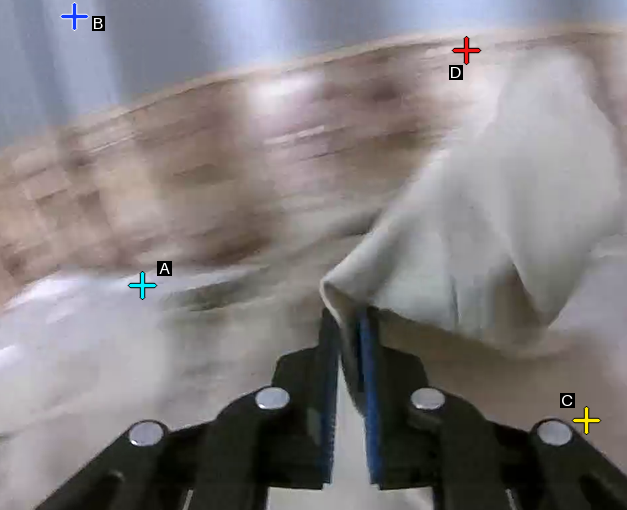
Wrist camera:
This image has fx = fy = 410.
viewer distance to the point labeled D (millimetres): 407
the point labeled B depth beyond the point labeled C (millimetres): 185
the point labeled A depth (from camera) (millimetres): 573
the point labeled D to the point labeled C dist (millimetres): 402
